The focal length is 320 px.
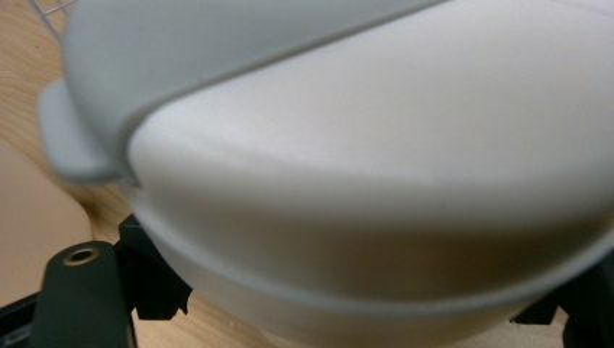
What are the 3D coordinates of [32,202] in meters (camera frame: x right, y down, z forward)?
(-0.129, 0.013, 0.147)

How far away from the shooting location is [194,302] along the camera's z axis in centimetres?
15.9

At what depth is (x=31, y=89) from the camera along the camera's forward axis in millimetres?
287

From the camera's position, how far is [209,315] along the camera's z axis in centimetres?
15.4

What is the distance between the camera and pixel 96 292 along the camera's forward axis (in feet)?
0.186

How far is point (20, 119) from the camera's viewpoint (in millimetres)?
261

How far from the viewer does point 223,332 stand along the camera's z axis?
0.149 metres

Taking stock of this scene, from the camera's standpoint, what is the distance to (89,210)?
0.198 metres

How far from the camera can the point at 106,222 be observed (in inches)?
7.58

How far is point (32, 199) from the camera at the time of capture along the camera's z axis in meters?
0.147

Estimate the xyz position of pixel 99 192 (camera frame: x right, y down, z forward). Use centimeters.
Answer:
(-13.8, 1.2, 20.8)

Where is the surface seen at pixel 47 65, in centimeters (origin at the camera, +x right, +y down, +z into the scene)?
(-25.7, -10.7, 31.0)

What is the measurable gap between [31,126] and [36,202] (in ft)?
0.494
